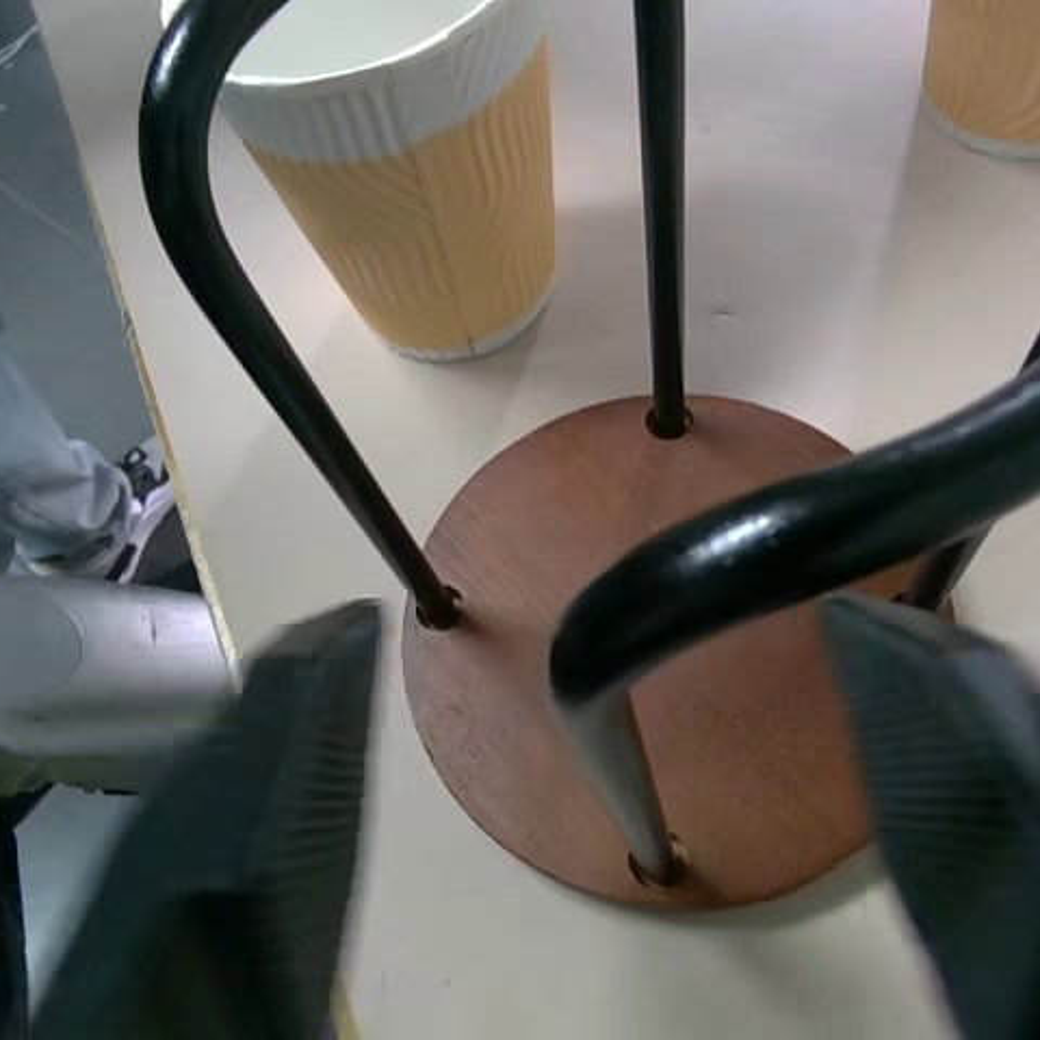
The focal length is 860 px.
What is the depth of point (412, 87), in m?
0.152
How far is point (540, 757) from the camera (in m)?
0.167
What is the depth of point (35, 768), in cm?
33.8
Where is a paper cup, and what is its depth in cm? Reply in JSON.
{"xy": [393, 118], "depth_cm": 15.6}
